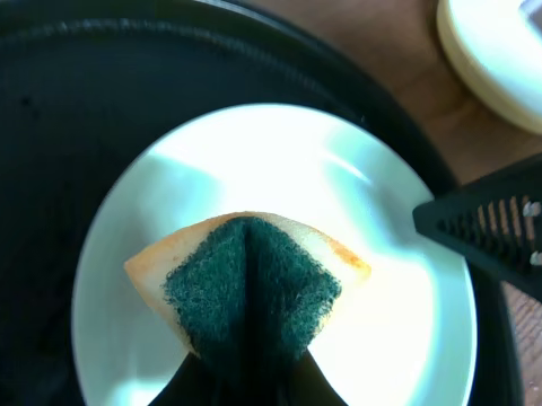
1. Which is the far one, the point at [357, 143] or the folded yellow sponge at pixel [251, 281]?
point at [357, 143]
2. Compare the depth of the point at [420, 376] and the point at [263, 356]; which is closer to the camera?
point at [263, 356]
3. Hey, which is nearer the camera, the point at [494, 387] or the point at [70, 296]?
point at [70, 296]
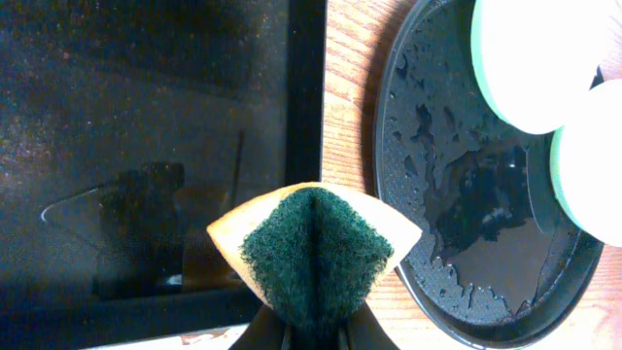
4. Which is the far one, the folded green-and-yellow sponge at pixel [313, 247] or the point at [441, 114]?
point at [441, 114]
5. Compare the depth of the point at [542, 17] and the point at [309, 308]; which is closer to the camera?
point at [309, 308]
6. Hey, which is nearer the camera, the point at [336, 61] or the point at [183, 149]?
point at [183, 149]
